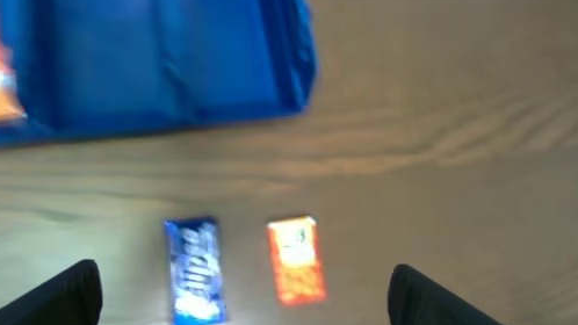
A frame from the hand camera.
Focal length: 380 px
Prompt: The arm sets a ruler down so it separates the orange candy packet at 294,260 from the blue candy packet at 195,271. Which side of the ruler is the orange candy packet at 294,260 on in the image, left or right?
Response: right

Prompt: Mirror this picture across its horizontal midline: is the blue candy packet at 195,271 now right or left of centre?
Response: left

